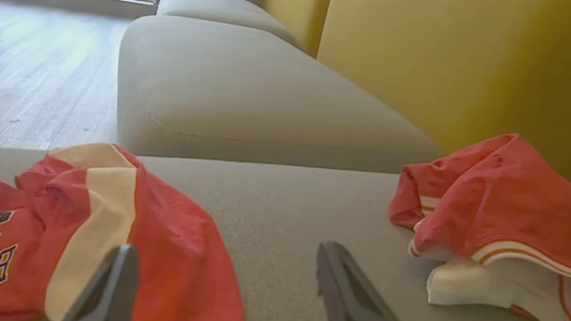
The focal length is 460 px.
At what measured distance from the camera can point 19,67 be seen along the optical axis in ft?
6.304

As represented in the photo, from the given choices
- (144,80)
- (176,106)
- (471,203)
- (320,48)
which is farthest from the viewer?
(320,48)

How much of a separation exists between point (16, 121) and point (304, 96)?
39.56 inches

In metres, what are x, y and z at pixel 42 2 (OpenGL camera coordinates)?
(-1.864, 1.227, -3.427)

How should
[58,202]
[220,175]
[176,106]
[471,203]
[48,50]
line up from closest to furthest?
1. [58,202]
2. [471,203]
3. [220,175]
4. [176,106]
5. [48,50]

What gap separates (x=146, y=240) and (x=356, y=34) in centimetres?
128.7

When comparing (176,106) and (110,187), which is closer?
(110,187)

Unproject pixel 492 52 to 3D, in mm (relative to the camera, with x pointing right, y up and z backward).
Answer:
(355, 184, -864)

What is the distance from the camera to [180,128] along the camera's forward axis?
0.707m

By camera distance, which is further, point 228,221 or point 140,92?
point 140,92

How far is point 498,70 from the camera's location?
2.772ft

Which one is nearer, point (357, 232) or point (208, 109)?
point (357, 232)

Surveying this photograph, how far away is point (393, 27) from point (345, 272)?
1.221 metres

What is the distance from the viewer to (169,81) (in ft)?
2.816

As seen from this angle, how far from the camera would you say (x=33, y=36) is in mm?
2478

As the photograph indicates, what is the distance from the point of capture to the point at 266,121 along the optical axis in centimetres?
76.8

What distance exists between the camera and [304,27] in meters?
1.922

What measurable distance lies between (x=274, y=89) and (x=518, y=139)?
58.3 cm

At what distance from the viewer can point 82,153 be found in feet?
1.117

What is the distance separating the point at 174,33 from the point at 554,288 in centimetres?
115.2

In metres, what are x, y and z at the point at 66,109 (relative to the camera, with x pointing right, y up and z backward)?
(-0.775, 0.187, -1.560)

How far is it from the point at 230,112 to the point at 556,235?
526 millimetres

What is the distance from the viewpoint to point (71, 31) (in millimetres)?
2740
